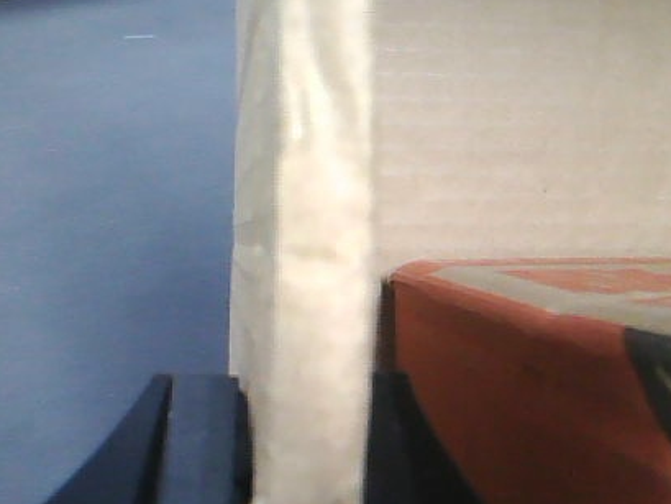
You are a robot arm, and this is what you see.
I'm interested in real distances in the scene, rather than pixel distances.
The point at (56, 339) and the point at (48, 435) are 74 millimeters apart.
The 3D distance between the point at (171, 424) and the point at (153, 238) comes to 557 millimeters.
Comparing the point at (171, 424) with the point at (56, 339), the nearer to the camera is the point at (171, 424).
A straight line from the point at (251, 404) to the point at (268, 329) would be 11 millimeters long.
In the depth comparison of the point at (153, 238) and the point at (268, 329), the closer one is the point at (268, 329).
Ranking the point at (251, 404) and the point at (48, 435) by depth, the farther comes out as the point at (48, 435).
